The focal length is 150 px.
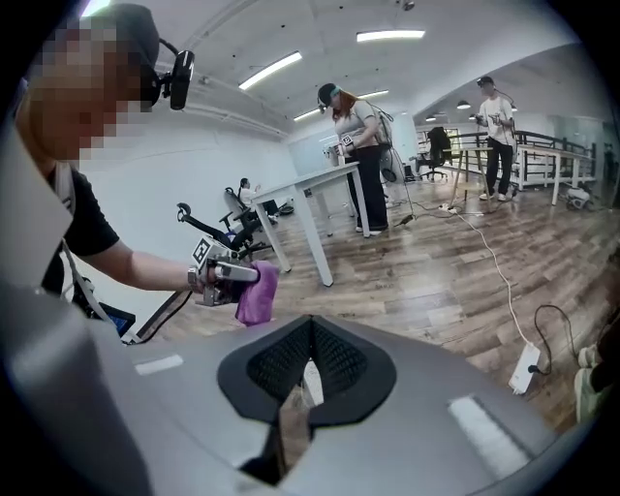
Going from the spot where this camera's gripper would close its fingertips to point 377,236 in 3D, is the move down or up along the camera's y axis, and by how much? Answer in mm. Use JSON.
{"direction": "up", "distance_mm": 129}

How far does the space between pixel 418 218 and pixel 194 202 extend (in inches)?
135.17

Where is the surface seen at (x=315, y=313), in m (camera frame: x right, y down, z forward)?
(0.011, 0.442, 0.880)

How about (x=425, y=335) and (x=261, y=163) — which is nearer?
(x=425, y=335)

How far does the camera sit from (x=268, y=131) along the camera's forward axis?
4.184m

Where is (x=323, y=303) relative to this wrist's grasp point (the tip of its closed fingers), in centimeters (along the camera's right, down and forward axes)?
(7.0, 34.2, 82.2)

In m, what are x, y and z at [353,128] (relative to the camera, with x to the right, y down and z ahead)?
(0.334, -0.983, 1.028)

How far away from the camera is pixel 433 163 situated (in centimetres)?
251.7

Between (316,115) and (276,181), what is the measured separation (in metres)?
2.851

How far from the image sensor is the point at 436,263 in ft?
2.811

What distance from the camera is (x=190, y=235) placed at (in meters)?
2.020

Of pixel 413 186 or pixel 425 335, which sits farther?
pixel 413 186

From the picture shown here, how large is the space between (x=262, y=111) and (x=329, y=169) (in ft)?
16.592

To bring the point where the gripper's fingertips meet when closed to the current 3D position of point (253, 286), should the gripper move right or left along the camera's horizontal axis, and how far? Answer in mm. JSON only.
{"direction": "left", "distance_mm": 112}

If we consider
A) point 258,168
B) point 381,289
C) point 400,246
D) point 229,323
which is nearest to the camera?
point 381,289

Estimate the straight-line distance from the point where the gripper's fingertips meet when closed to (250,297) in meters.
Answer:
0.202

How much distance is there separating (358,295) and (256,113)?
17.925ft

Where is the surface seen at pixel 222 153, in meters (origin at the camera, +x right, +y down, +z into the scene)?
(-2.134, -2.121, 2.771)

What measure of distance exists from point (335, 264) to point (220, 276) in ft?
3.509

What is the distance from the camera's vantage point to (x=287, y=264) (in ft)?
4.506

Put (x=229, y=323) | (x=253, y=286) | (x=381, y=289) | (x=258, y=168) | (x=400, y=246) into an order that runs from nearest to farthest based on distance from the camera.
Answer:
(x=253, y=286) → (x=381, y=289) → (x=229, y=323) → (x=400, y=246) → (x=258, y=168)

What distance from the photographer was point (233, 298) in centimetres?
30.3

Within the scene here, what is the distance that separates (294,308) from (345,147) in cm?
133.8

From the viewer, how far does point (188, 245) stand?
6.459 feet

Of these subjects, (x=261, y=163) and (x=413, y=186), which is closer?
(x=413, y=186)

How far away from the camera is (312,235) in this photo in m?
0.887

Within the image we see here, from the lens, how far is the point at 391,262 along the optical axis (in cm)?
105.2
